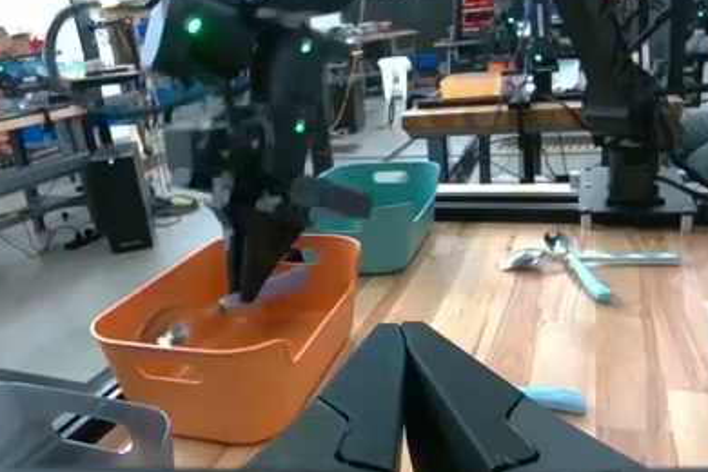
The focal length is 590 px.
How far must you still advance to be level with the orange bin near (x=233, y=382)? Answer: Still 21.1cm.
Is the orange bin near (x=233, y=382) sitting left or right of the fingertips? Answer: From what I can see, left.
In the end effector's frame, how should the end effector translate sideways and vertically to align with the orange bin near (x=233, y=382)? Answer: You'd move 8.3cm to the left and 14.2cm down.
